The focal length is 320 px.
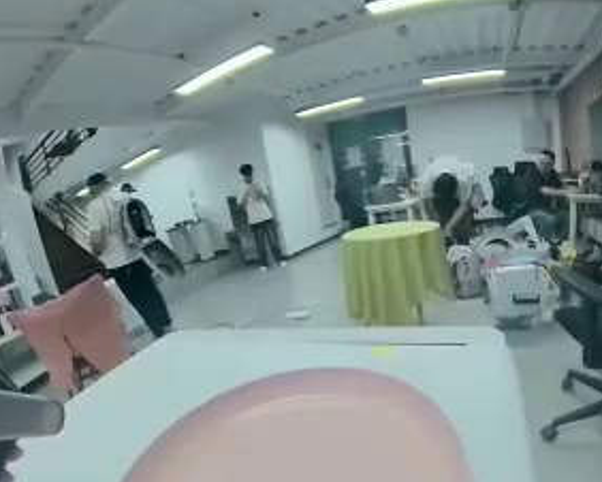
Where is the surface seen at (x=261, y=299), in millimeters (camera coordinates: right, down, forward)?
(-472, 668, 3793)

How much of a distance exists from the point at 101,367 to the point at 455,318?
244.9cm

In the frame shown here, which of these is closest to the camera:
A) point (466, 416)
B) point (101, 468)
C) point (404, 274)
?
point (466, 416)

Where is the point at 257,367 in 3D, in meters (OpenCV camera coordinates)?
(-0.061, 0.160, 0.399)

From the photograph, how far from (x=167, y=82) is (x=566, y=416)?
5.182 m

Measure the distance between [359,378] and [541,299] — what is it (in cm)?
192.8

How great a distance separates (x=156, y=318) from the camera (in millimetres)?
3071

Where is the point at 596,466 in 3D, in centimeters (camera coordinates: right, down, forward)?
(104.5, 73.8, 64.0)

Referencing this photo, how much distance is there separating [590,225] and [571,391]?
3.896 meters

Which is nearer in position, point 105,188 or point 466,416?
point 466,416

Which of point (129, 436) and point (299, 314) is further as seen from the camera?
point (299, 314)

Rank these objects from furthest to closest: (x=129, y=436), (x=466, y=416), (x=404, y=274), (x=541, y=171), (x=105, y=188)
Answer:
(x=541, y=171)
(x=105, y=188)
(x=404, y=274)
(x=129, y=436)
(x=466, y=416)

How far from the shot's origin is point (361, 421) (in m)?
0.234

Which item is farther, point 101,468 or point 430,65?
point 430,65

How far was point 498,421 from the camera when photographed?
7.78 inches

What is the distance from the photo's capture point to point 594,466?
2.114 feet

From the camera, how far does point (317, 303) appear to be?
10.490ft

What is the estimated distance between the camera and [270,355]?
430mm

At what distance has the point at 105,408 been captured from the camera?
1.277 ft

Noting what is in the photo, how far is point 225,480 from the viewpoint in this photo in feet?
0.695

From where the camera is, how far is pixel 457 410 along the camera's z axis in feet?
0.736

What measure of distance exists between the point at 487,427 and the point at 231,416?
0.232 m

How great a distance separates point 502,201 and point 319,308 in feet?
15.197
